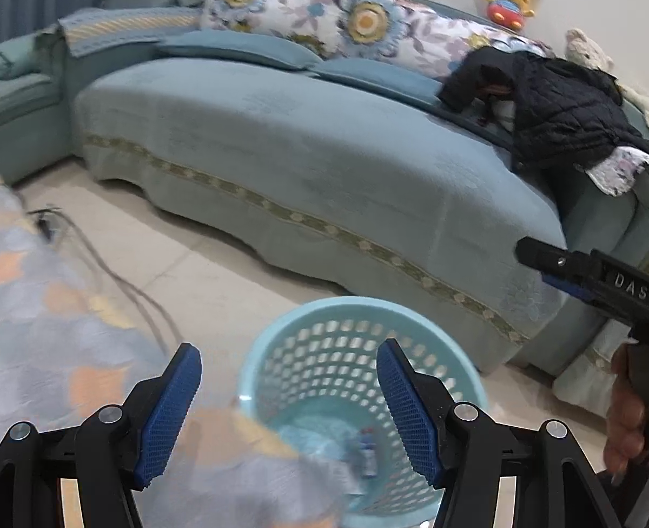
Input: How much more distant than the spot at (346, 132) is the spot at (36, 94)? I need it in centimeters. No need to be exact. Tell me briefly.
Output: Estimated 12 cm.
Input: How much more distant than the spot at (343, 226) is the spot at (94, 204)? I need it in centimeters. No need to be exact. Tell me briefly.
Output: Estimated 20 cm.
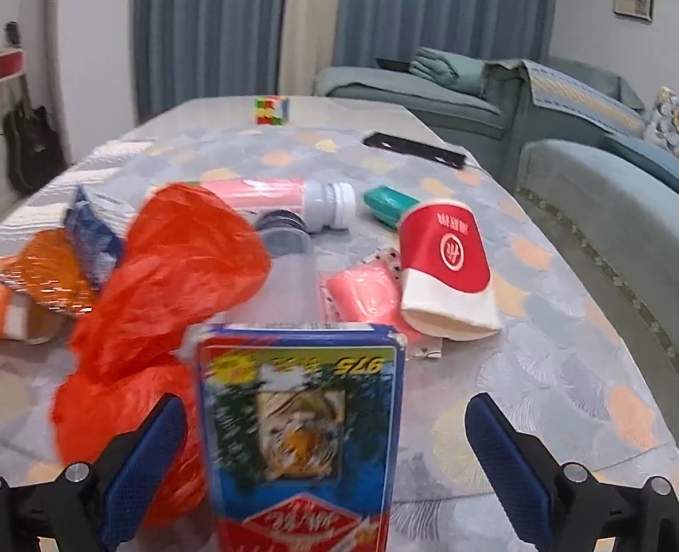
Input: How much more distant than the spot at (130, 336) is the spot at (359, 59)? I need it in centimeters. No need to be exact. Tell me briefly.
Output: Estimated 182 cm.
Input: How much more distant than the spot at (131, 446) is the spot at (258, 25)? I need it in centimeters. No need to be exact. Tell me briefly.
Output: Estimated 165 cm.
